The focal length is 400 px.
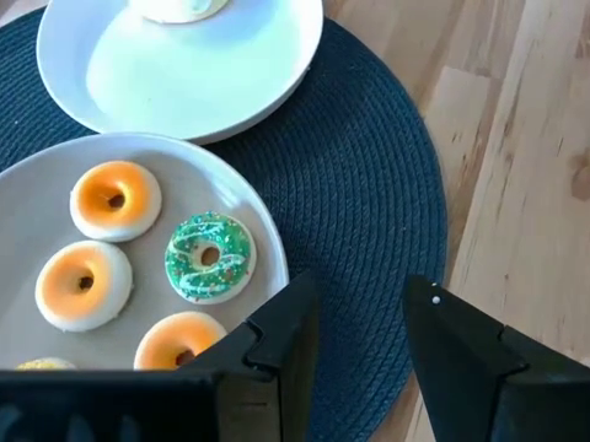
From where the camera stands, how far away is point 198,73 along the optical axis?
11.45 inches

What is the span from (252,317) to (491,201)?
20.9 centimetres

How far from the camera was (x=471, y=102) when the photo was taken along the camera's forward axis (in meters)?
0.26

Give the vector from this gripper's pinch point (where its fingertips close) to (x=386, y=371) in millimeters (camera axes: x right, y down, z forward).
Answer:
(29, 60, 100)

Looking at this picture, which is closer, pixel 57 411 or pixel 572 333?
pixel 57 411

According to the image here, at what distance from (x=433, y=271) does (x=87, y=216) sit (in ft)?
0.65

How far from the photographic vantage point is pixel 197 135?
0.817ft

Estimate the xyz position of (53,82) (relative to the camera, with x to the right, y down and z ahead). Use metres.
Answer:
(-0.158, -0.091, 0.277)

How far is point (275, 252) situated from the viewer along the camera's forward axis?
21.1cm

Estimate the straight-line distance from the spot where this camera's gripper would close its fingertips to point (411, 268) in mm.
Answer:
128

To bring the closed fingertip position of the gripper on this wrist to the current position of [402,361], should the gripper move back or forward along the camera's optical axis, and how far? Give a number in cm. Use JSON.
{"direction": "forward", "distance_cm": 10.1}

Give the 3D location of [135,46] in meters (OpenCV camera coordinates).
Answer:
(-0.116, -0.129, 0.305)

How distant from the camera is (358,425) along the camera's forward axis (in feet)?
0.66

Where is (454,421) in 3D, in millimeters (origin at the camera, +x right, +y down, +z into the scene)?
(30, 38, 73)

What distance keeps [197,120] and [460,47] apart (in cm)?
19.6

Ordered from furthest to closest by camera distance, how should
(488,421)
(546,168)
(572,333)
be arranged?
(546,168) → (572,333) → (488,421)

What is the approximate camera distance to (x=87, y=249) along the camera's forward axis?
0.742 feet

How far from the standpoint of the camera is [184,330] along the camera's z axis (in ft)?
0.67

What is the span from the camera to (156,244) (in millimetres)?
241

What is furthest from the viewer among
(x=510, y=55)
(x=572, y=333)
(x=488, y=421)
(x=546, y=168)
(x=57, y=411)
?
(x=510, y=55)

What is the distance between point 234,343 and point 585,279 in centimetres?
23.2

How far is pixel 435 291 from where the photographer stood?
90 mm

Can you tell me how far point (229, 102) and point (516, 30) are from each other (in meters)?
0.22

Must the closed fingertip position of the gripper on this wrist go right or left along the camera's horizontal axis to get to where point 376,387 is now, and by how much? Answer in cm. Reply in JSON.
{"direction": "right", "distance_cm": 2.3}

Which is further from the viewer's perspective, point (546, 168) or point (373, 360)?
point (546, 168)

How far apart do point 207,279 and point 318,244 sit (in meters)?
0.07

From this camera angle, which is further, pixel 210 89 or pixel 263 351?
pixel 210 89
